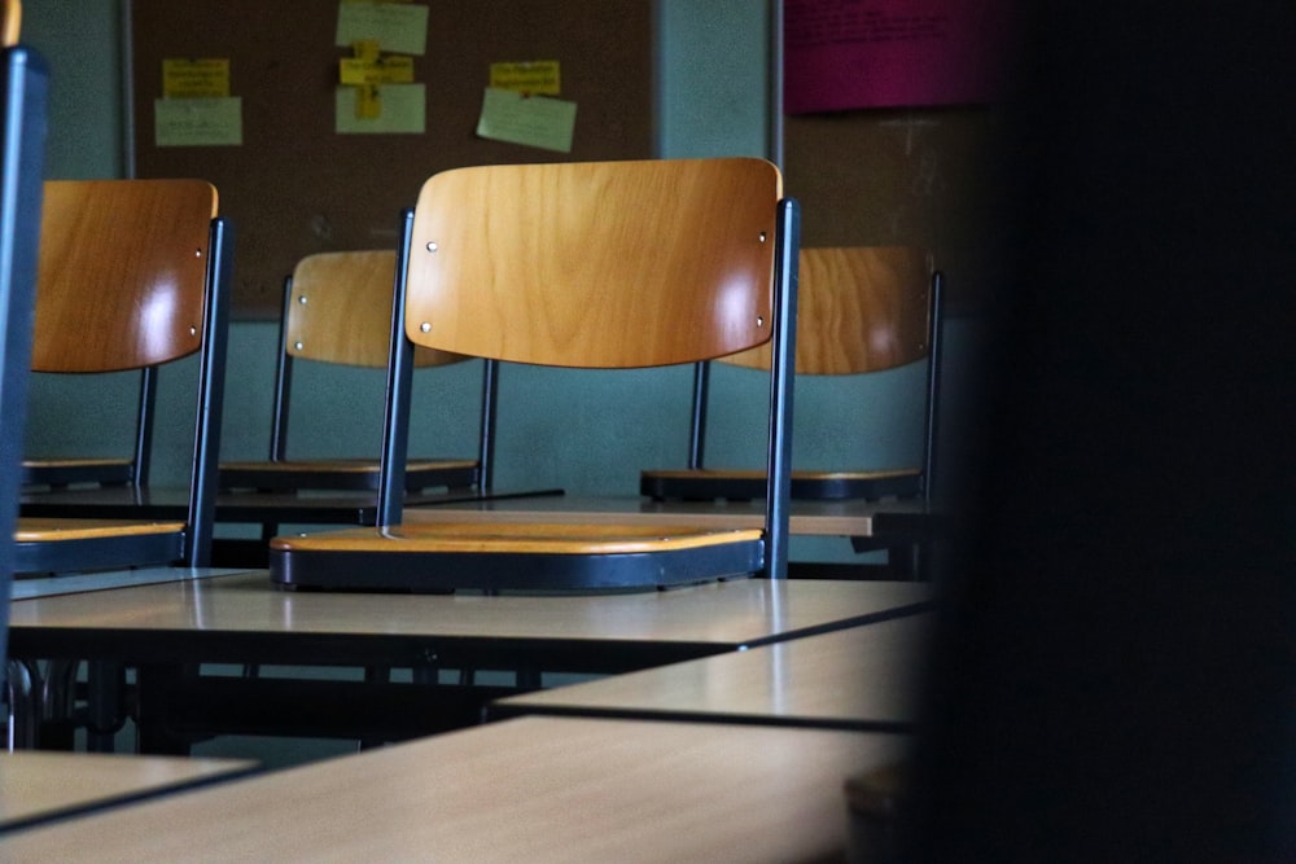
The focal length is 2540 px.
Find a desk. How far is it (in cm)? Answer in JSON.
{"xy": [411, 643], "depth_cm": 179.7}
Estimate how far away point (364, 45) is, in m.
5.166
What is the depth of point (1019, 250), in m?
1.005
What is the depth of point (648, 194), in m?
2.810
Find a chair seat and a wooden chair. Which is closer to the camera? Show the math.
Chair seat: at (515, 557), depth ≈ 223.3 cm
Wooden chair: at (581, 314), depth ≈ 285.6 cm
Comparison: 223.3 < 285.6
Answer: chair seat
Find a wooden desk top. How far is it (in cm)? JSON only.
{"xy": [236, 505], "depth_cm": 345.3}
